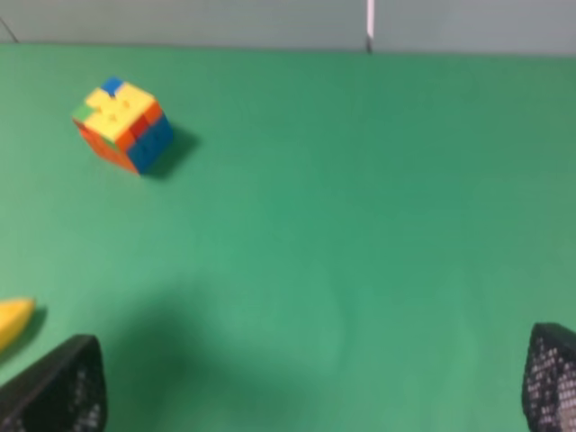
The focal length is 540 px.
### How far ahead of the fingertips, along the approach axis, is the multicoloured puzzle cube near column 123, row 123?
14.1 in

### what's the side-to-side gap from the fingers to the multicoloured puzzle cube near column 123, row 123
left by 5.5 in

